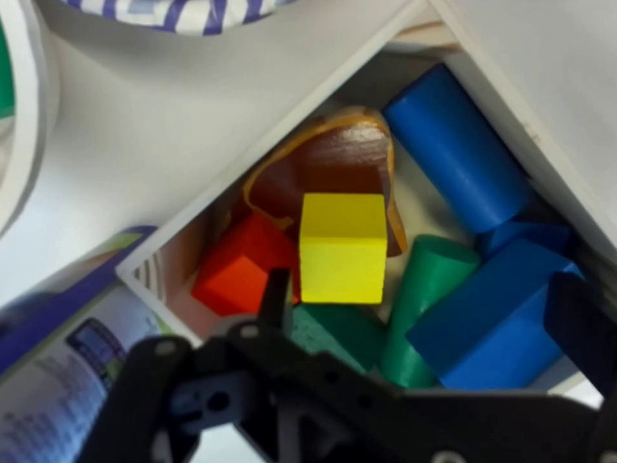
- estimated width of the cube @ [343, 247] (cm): 3
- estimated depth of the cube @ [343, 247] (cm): 16
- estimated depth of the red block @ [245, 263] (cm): 17
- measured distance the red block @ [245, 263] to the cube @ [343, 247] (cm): 4
